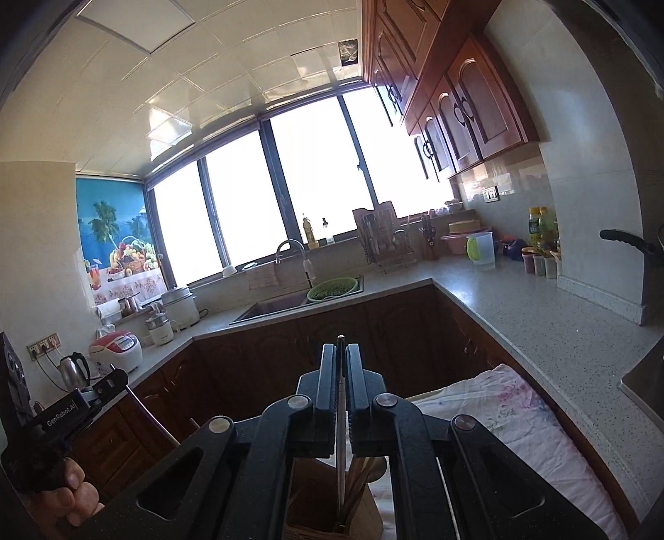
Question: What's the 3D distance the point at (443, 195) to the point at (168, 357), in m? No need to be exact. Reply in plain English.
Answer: Straight-line distance, the point at (443, 195) to the point at (168, 357): 2.12 m.

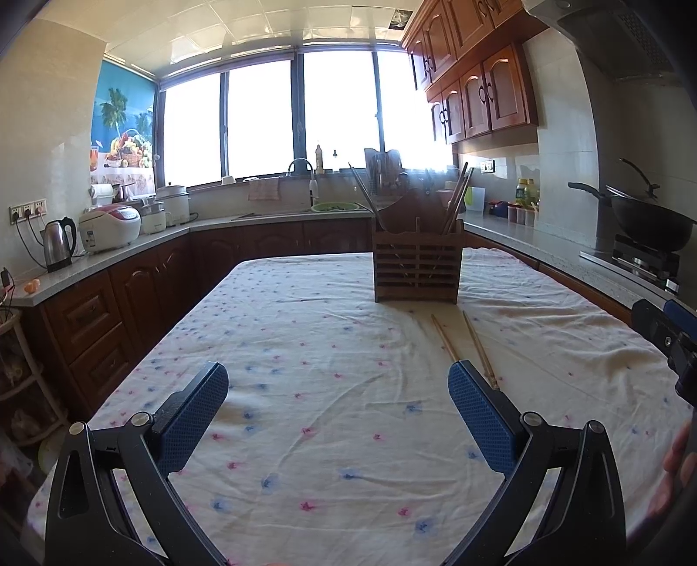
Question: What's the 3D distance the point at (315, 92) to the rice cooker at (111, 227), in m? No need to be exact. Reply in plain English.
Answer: Straight-line distance, the point at (315, 92) to the rice cooker at (111, 227): 1.83 m.

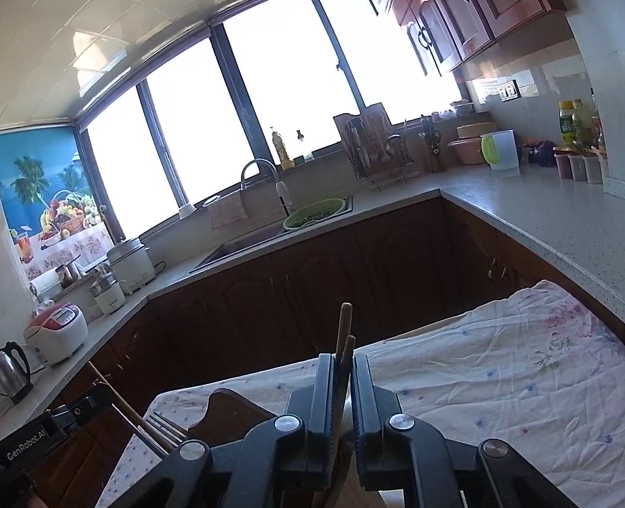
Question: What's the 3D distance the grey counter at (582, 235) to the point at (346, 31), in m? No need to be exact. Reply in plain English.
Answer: Straight-line distance, the grey counter at (582, 235) to the point at (346, 31): 1.80 m.

